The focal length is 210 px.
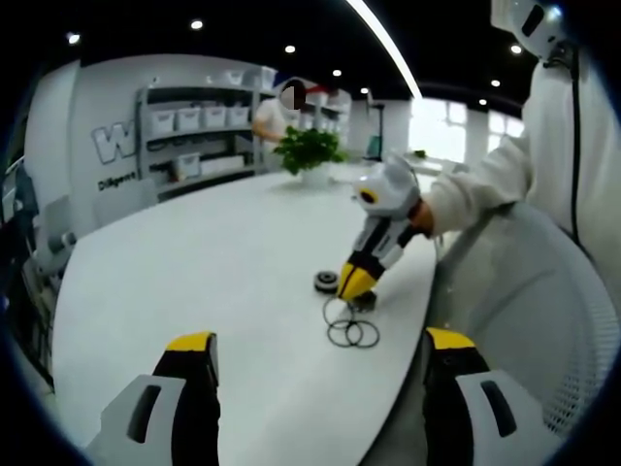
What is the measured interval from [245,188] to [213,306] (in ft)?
2.769

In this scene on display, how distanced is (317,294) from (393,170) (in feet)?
0.675

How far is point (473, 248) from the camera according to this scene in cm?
30.0

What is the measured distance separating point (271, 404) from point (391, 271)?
29.6cm

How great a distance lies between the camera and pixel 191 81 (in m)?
1.402

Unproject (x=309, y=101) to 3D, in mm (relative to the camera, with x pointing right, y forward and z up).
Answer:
(-126, 3125, 2459)

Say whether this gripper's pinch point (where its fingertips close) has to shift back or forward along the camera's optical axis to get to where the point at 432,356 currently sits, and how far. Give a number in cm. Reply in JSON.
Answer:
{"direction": "back", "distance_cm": 3.8}

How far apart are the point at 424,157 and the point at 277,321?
14.872 ft

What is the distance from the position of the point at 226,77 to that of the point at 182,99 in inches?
24.16

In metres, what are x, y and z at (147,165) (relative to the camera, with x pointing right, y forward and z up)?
(-2.032, 1.743, 0.875)

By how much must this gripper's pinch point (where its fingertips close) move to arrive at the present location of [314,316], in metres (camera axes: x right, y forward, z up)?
(-0.005, 0.148, -0.047)

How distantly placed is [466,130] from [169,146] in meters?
5.699

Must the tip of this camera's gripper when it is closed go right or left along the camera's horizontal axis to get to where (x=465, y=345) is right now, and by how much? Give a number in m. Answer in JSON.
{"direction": "right", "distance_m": 0.072}

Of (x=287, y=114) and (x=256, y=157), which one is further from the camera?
(x=256, y=157)

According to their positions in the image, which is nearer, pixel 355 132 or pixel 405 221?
pixel 405 221

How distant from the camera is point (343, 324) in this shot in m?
0.251

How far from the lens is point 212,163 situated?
7.326ft

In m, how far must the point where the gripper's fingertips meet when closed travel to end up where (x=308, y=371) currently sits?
0.113

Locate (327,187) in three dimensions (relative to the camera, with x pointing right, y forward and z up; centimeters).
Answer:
(5.5, 98.2, 24.5)

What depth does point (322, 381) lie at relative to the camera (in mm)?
178

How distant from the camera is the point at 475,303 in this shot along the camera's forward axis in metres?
0.216

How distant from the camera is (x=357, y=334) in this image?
23.5cm

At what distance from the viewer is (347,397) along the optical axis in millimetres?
159

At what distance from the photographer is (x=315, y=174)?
953 mm

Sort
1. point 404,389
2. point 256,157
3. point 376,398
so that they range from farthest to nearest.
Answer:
point 256,157, point 404,389, point 376,398

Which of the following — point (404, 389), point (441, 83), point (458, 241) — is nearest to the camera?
point (404, 389)

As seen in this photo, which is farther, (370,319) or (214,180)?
(214,180)
